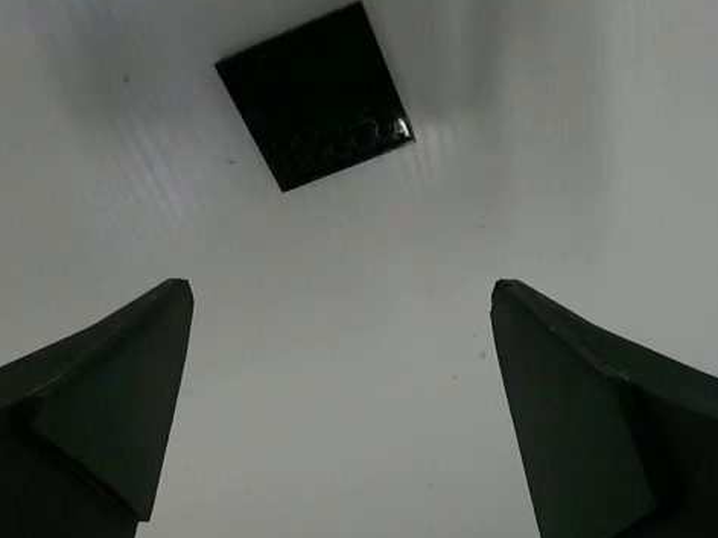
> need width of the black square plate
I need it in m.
roughly 0.048 m
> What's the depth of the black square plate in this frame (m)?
roughly 0.185 m
